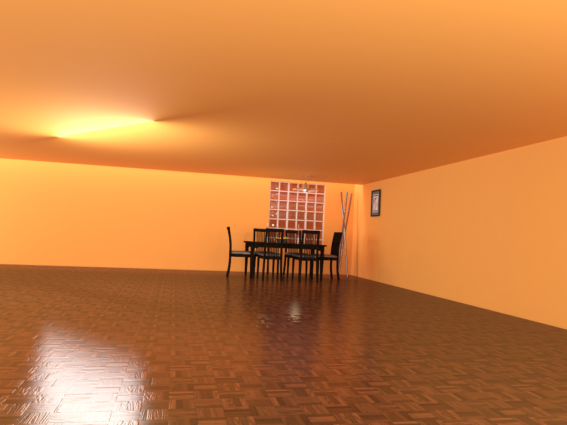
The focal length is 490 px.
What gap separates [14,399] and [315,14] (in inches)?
81.3

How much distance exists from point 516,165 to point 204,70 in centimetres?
351

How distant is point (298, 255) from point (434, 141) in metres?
3.37

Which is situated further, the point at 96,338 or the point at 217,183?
the point at 217,183

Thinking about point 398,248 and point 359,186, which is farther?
point 359,186

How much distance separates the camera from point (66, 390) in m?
2.08

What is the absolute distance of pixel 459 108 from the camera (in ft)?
12.1

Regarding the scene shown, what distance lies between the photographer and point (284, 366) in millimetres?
2640

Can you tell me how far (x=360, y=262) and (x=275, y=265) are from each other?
5.18ft

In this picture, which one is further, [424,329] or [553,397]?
[424,329]

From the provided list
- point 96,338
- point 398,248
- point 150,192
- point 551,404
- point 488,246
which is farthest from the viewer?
point 150,192

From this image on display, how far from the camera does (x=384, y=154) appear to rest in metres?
5.78

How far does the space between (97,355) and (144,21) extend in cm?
177

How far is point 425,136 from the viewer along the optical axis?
4.71m

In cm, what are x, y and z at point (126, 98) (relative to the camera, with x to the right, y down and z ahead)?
(-123, -89, 386)

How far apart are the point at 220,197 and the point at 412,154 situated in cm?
423

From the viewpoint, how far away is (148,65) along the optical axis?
305cm

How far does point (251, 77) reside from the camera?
3.18 meters

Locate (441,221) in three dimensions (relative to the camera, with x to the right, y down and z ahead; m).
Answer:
(2.06, 0.11, 6.39)

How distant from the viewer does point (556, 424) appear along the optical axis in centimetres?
196

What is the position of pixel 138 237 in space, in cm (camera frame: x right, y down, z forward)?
(-255, 44, 866)

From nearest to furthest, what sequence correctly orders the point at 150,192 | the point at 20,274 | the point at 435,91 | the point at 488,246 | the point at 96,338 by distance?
the point at 96,338 → the point at 435,91 → the point at 488,246 → the point at 20,274 → the point at 150,192

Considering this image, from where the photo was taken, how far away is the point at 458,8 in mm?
2113
